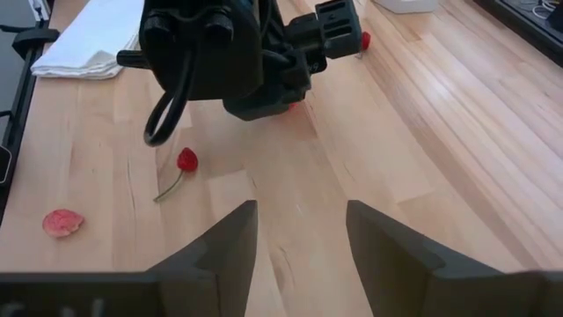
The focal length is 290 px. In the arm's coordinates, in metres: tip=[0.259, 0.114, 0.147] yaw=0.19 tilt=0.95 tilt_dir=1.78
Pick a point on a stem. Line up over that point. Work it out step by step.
Stem: pixel (159, 197)
Where the gripper would land: (296, 288)
Error right in the image ~ -0.140 m
Error up in the image ~ 0.087 m
Image right, in the arm's axes = (cos(yaw), sin(yaw)) = (cos(0.19), sin(0.19)) = (0.982, 0.189)
Image up, in the arm's axes = (-sin(yaw), cos(yaw)) = (-0.189, 0.982)
Move = error right * image right + error up * image up = -0.140 * (0.982, 0.189) + 0.087 * (-0.189, 0.982) = (-0.154, 0.059) m
Target = tip + move = (0.259, 0.114) + (-0.154, 0.059) = (0.105, 0.173) m
Distance to move = sqrt((-0.154)**2 + 0.059**2) = 0.165 m
Lined up before moving (within 0.02 m)? 0.165 >= 0.02, so no
